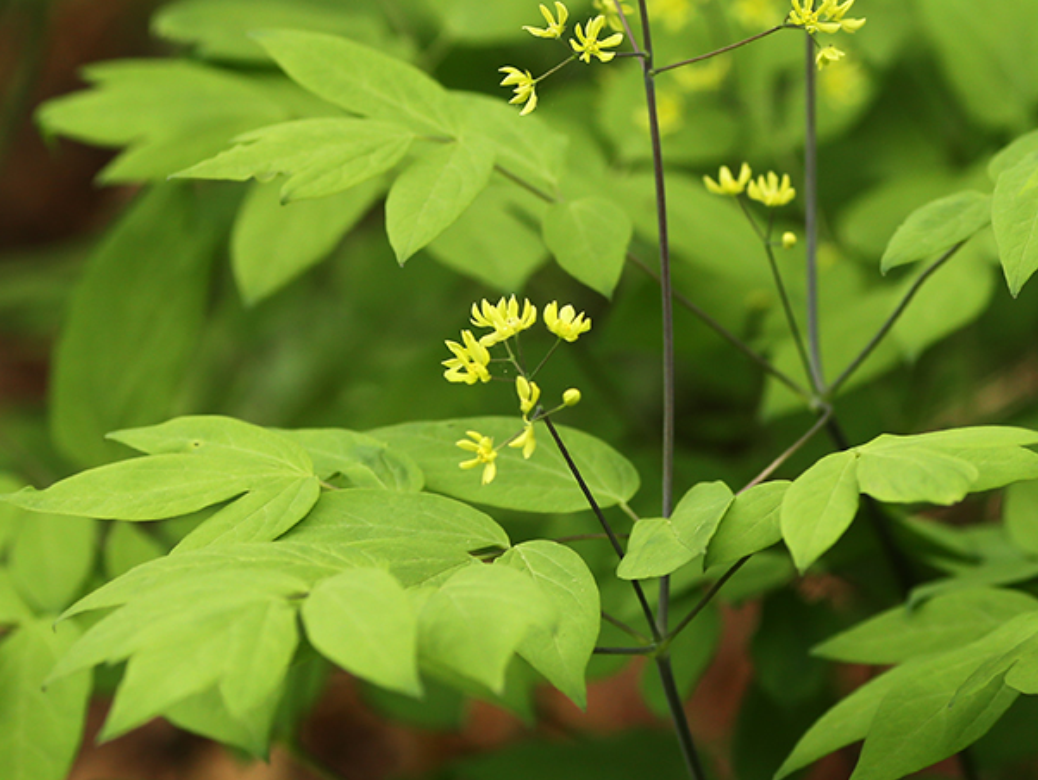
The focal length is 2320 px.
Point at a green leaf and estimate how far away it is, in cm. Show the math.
Pixel: (173, 477)
Edges: (2, 501), (309, 458)
Apparent size = √((309 − 2)² + (501 − 458)²) = 310 px
Physical size ≈ 5.5 cm
Depth = focal length × physical size ÷ apparent size = 2320 × 5.5 ÷ 310 = 41.2 cm
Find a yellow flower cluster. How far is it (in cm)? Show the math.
Pixel: (480, 370)
Edges: (483, 482), (525, 299)
Apparent size = √((525 − 483)² + (482 − 299)²) = 188 px
Physical size ≈ 3.4 cm
Depth = focal length × physical size ÷ apparent size = 2320 × 3.4 ÷ 188 = 42.0 cm
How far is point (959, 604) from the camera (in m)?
0.454
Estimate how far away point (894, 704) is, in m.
0.429
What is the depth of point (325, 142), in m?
0.443
